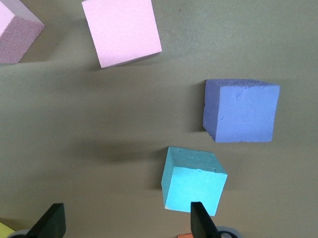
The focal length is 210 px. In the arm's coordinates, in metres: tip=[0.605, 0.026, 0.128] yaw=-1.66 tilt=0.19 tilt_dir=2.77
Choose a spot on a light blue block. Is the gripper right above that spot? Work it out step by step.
Light blue block: at (193, 185)
Going straight down, the gripper lands at: (138, 143)
Gap right in the image ≈ 0.066 m
Gap up in the image ≈ -0.028 m
Image right, in the arm's axes = (cos(yaw), sin(yaw)) = (cos(-1.66), sin(-1.66)) = (-0.089, -0.996)
Image up, in the arm's axes = (-sin(yaw), cos(yaw)) = (0.996, -0.089)
Move = gap right · image right + gap up · image up = 0.066 · (-0.089, -0.996) + (-0.028) · (0.996, -0.089) = (-0.034, -0.063) m
Target = tip + move = (0.605, 0.026) + (-0.034, -0.063) = (0.571, -0.037) m
Length of the move = √((-0.034)² + (-0.063)²) = 0.072 m
Lined up (within 0.02 m)? 0.072 ≥ 0.02, so no
